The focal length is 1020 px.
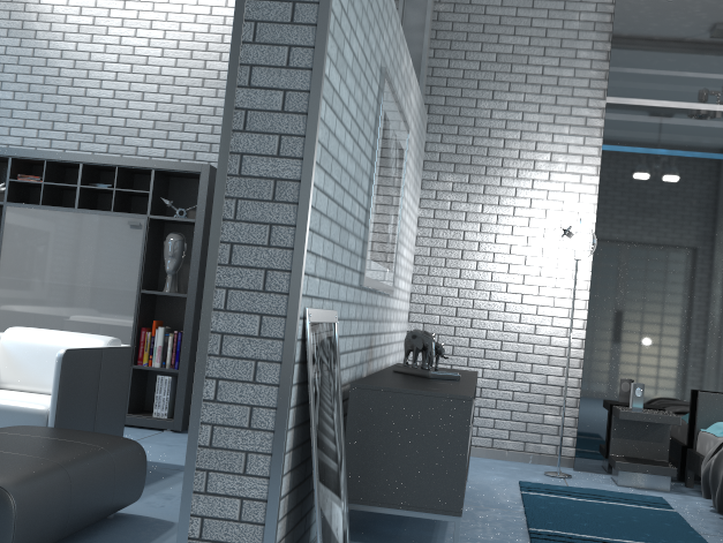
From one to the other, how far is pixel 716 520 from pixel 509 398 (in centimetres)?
201

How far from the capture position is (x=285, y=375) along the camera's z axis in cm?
320

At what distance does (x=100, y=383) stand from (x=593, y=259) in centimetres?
369

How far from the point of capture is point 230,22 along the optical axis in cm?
796

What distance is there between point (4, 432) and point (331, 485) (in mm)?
1469

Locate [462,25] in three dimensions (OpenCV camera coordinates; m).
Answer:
(0.77, -1.87, 7.73)

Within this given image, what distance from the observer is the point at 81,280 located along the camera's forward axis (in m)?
7.38

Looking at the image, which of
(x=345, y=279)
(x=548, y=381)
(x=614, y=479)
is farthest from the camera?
(x=548, y=381)

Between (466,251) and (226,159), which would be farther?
(466,251)

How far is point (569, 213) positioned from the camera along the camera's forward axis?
24.8ft

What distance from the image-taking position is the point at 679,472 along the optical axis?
723 centimetres

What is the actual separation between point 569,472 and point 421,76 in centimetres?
303

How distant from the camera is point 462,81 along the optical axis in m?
7.71

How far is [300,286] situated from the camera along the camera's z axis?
321 cm

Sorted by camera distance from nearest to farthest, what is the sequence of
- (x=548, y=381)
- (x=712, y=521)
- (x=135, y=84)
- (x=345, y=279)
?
(x=345, y=279), (x=712, y=521), (x=548, y=381), (x=135, y=84)

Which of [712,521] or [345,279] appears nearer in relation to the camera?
[345,279]

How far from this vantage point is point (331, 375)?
3.78m

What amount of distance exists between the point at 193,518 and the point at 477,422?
15.0ft

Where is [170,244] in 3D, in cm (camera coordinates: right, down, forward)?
(-138, -19, 740)

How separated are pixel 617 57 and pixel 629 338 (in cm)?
205

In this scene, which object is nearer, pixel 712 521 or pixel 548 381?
pixel 712 521

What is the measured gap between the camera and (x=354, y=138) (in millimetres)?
4083

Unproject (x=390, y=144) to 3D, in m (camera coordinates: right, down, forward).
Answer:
(0.15, -0.65, 5.23)
